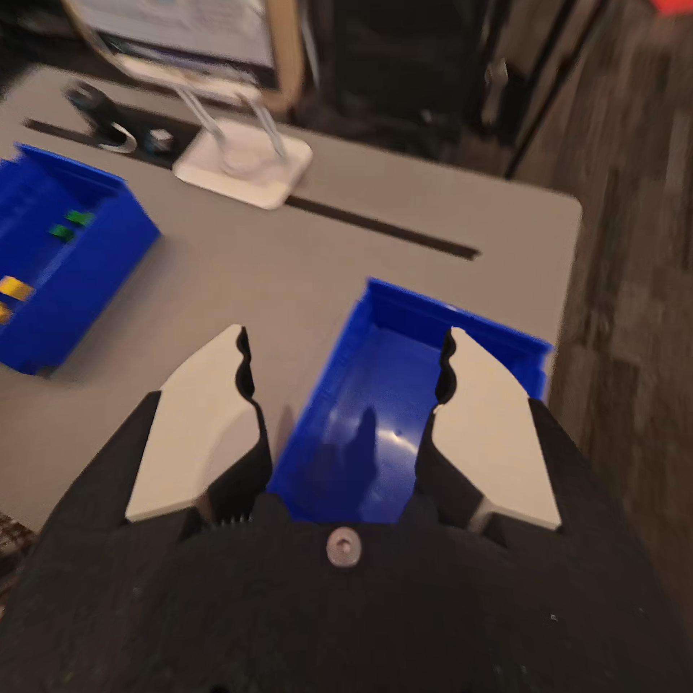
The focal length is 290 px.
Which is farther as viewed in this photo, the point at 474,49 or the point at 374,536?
the point at 474,49

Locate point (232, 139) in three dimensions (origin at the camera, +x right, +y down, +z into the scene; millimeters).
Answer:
(-221, -402, 565)

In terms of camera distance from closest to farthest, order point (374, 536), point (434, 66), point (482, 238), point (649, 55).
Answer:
point (374, 536) < point (482, 238) < point (434, 66) < point (649, 55)

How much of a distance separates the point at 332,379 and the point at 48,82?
3.176ft

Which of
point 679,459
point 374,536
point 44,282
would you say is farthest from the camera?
point 679,459

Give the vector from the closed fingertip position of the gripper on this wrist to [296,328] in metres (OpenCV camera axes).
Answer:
(-0.075, -0.017, 0.295)

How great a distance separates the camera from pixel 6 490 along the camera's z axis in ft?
1.250

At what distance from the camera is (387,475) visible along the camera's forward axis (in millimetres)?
365

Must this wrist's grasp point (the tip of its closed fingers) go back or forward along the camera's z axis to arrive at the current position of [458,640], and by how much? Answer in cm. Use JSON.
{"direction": "back", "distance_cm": 10.4}

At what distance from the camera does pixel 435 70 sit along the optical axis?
94.9 centimetres

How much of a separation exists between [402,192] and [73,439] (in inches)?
24.75

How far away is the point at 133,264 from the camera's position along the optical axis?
1.578 ft

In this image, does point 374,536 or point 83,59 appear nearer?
point 374,536

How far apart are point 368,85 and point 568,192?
1.072m

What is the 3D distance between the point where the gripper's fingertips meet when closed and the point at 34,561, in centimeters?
11.7

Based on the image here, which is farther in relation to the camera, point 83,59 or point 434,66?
point 83,59

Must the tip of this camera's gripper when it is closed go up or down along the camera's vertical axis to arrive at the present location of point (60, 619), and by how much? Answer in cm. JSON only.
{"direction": "down", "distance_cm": 5.1}

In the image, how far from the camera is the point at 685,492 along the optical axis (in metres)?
0.981

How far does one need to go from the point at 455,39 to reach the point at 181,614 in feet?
4.276

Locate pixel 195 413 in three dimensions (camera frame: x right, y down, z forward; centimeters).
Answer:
(-4.1, 1.8, 7.9)

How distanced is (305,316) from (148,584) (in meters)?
0.410

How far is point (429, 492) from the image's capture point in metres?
0.074

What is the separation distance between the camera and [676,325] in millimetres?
1171

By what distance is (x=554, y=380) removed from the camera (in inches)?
44.24

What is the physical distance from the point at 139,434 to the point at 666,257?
1.926 meters

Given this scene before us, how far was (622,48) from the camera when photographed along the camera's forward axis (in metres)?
1.711

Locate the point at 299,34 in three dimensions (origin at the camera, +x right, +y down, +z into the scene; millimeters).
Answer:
(-52, -344, 321)
